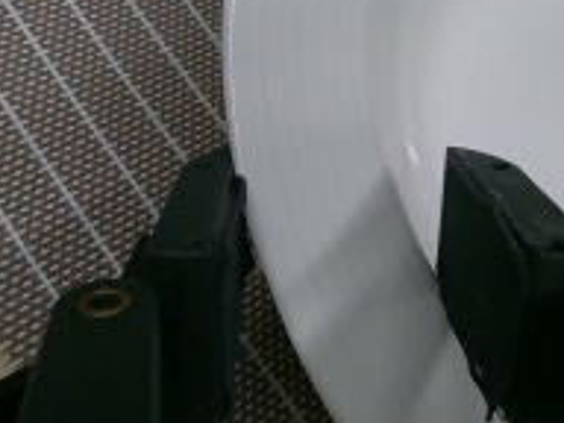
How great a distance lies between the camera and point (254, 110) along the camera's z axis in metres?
0.098

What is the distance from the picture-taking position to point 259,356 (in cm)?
13.4

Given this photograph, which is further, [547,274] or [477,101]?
[477,101]

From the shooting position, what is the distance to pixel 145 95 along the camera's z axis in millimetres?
147

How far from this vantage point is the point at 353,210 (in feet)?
0.321

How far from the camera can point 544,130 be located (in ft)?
0.532

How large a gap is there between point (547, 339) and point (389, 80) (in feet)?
0.243

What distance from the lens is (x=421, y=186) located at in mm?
137

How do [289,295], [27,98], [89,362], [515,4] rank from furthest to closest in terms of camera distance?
[515,4] → [27,98] → [289,295] → [89,362]

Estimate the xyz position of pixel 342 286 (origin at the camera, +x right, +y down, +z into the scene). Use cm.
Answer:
(0.9, 1.1, 9.3)

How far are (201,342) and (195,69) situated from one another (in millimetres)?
92

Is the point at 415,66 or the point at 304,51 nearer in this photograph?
the point at 304,51

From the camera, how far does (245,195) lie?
0.304 feet

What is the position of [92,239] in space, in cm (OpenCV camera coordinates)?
(-3.9, 0.6, 13.2)

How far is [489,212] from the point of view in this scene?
82 millimetres

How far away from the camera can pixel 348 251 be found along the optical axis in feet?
0.314

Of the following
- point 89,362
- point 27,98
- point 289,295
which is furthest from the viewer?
point 27,98

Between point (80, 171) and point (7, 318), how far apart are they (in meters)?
0.033

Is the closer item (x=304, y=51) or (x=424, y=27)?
(x=304, y=51)

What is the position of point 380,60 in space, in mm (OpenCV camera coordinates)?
(20, -31, 129)

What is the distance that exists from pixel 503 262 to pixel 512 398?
1.6 centimetres

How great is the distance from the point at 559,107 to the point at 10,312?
14.0 centimetres

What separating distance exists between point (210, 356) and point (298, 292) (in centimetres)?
1.8
